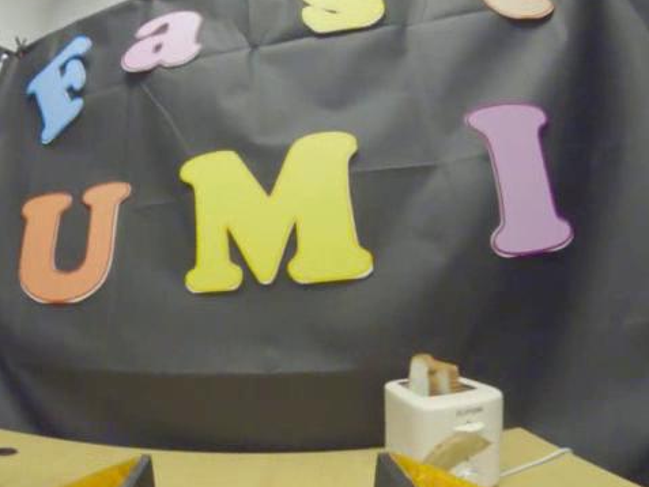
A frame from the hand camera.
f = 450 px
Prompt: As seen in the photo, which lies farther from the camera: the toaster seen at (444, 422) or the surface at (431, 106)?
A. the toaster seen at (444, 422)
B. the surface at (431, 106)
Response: B

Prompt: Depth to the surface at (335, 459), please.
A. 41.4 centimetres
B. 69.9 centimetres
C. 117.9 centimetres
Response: B

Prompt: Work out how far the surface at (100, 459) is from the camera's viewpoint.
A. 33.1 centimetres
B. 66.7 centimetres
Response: B

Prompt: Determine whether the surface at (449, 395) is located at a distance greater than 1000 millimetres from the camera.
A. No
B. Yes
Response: A

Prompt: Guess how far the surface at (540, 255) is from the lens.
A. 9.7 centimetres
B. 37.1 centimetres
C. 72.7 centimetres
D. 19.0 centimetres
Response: C

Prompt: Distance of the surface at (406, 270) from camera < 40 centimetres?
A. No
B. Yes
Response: A

